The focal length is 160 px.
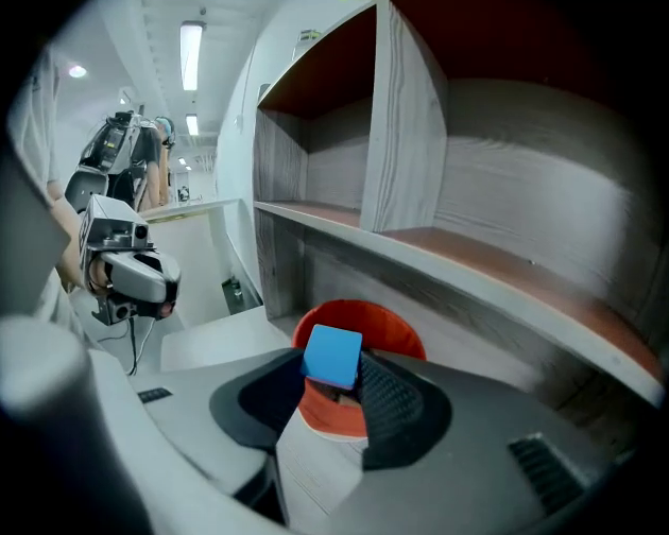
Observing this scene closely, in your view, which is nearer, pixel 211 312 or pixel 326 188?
pixel 326 188

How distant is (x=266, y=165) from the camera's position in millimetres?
291

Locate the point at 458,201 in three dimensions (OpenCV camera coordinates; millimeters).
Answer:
(145, -78, 152)

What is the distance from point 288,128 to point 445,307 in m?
0.45

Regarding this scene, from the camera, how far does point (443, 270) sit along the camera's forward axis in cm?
7.3

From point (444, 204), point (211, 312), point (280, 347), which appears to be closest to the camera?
point (444, 204)

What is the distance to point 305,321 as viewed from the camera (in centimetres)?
22.8

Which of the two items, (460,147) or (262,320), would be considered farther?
(262,320)

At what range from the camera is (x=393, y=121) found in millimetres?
78

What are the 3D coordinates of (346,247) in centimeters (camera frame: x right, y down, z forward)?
(2.4, -3.9, 31.2)

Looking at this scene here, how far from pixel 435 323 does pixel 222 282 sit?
4.981 feet

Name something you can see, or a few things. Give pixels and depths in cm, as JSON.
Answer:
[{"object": "blue block", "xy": [332, 355], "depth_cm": 9.0}, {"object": "red container", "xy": [365, 311], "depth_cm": 27.5}]

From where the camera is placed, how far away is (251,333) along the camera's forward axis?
40.2 cm

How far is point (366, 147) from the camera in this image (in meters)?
0.22

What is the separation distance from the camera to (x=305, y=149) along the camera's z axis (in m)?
0.33

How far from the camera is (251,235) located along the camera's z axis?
962 mm

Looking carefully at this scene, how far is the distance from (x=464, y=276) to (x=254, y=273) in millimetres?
1227

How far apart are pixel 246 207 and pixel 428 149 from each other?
3.578 ft
